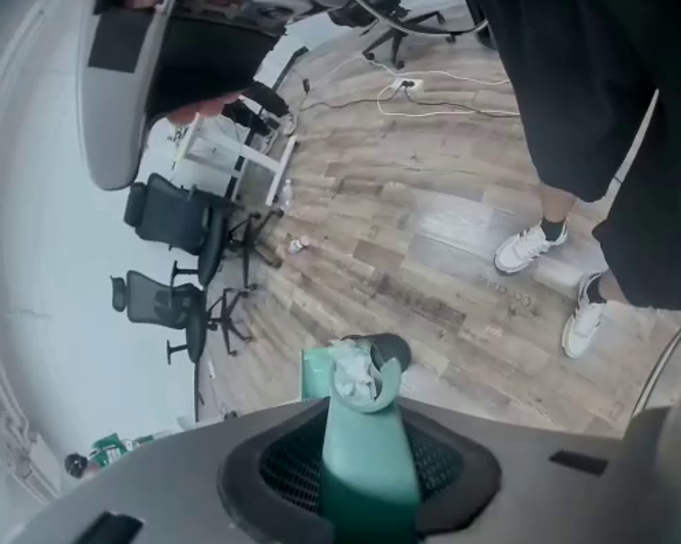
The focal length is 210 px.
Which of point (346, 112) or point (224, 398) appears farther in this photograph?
point (224, 398)

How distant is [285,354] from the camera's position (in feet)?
4.20

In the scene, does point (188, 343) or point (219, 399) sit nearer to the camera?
point (188, 343)

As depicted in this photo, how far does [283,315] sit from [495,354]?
1.20m

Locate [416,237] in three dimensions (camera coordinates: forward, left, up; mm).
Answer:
(833, -316, 151)

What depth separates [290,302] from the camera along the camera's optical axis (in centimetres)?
129.8

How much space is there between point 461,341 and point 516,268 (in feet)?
1.06

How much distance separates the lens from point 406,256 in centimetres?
84.6

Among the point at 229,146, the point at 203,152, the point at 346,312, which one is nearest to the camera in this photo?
the point at 346,312

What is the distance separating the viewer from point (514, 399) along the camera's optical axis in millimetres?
487

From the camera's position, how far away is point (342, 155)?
120.2cm

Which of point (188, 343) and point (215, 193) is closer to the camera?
point (188, 343)

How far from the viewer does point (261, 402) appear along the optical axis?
1.43 meters

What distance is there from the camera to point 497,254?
0.61 metres

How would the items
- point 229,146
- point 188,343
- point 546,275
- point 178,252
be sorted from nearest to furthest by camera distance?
1. point 546,275
2. point 229,146
3. point 188,343
4. point 178,252

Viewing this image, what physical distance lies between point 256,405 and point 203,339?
720 mm

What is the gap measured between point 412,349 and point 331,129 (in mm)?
1480

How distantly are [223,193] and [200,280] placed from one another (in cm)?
151.5

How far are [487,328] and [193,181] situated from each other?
2834 millimetres

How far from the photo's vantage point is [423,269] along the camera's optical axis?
2.600 ft

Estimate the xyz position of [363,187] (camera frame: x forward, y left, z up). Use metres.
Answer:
(1.055, -0.114, 0.444)

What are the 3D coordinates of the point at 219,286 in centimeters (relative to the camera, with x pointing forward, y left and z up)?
(221.6, 140.0, -14.0)

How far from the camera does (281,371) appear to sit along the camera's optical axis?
129.8 centimetres
